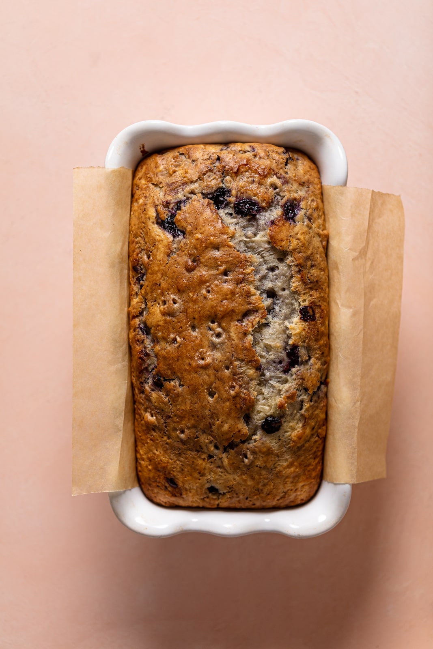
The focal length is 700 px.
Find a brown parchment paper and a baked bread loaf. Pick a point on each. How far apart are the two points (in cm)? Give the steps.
Brown parchment paper: at (350, 331), depth ≈ 44.8 cm
Baked bread loaf: at (228, 325), depth ≈ 42.8 cm
Offset across the image ≈ 7.8 cm
Depth offset = 44.8 - 42.8 = 2.0 cm
Straight-line distance = sqrt(offset across the image^2 + depth offset^2) = sqrt(7.8^2 + 2.0^2) = 8.1 cm
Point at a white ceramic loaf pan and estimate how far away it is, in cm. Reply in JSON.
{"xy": [329, 175], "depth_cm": 45.0}
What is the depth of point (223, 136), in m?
0.446
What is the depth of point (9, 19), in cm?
54.7
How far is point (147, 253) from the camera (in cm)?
44.6
